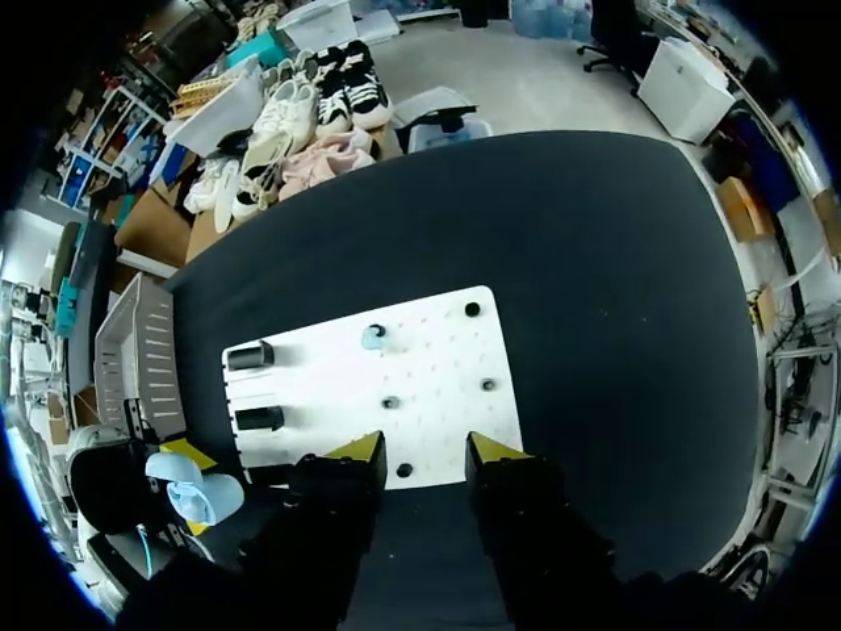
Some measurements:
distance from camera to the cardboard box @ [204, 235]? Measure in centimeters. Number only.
61.3
